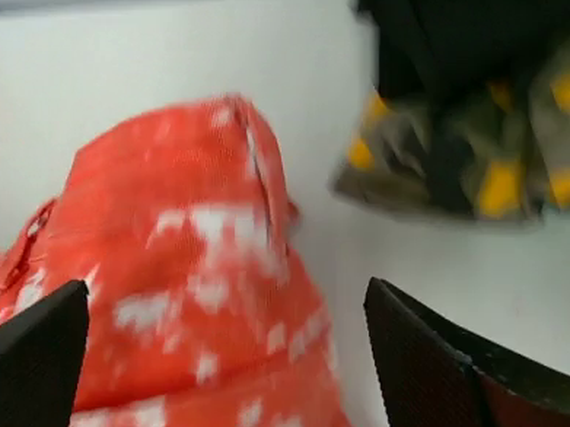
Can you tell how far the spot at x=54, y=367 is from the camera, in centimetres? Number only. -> 12
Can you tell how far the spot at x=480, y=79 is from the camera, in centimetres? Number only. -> 33
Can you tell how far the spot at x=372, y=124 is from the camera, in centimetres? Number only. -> 39
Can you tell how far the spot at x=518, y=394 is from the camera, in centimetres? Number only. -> 8
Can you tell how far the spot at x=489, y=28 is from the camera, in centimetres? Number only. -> 31
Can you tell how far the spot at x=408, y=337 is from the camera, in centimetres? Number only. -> 12
